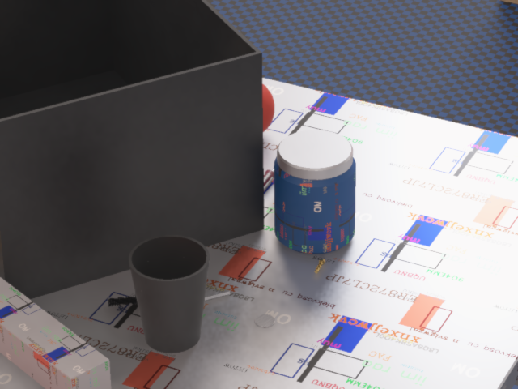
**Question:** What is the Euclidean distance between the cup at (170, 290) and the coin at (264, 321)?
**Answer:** 0.14 metres

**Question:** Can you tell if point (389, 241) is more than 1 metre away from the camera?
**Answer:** Yes

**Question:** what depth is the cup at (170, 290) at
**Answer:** 2.02 metres

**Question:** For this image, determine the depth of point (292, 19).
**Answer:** 4.32 metres

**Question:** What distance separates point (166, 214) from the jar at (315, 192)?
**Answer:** 0.16 metres

